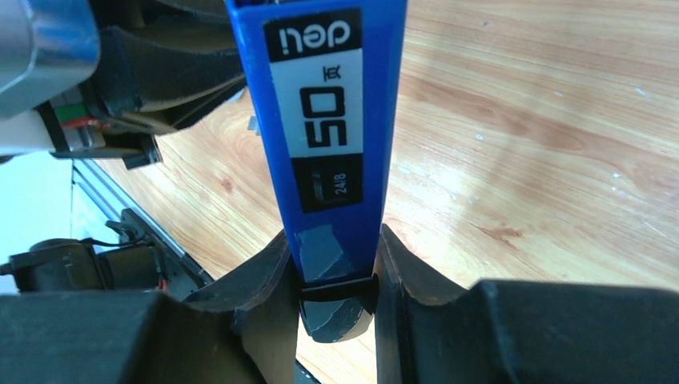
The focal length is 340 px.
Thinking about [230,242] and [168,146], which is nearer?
[230,242]

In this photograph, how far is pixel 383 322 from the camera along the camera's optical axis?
88 millimetres

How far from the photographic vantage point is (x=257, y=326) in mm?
62

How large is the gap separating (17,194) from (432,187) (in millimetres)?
690

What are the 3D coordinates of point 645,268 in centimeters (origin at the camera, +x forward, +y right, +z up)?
(16.8, 15.3, -3.9)

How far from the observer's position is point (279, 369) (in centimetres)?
8.3

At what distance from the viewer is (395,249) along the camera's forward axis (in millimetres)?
108

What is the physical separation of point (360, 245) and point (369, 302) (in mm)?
33

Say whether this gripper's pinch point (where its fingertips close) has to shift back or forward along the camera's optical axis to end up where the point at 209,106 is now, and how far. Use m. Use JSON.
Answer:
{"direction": "forward", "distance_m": 0.029}

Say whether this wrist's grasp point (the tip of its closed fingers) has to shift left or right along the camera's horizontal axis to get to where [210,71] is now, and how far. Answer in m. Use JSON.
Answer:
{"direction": "left", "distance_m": 0.044}

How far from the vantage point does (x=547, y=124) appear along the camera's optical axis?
7.29 inches

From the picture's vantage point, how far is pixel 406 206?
0.241 meters

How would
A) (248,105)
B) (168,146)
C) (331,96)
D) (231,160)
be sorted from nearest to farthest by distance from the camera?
(331,96) → (248,105) → (231,160) → (168,146)

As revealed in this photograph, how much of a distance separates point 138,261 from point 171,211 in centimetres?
7.1

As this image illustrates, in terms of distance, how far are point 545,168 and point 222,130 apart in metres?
0.288

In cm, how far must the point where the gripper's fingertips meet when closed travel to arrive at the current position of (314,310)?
3.8

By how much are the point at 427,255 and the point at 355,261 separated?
144 millimetres

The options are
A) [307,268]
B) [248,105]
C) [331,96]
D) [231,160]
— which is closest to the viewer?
[331,96]

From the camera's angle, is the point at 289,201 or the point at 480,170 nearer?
the point at 289,201

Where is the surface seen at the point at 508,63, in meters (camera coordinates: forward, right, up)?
(0.193, 0.097, 0.071)

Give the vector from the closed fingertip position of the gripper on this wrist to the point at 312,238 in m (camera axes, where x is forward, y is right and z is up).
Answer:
(-0.055, 0.000, 0.005)

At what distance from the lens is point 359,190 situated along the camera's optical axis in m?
0.083

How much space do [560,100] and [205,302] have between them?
0.196 meters

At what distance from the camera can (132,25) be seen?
124mm

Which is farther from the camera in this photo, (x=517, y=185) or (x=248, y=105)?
(x=248, y=105)

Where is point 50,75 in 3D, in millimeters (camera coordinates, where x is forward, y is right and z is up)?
(83, -70, 28)

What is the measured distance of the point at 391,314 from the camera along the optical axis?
0.073 meters
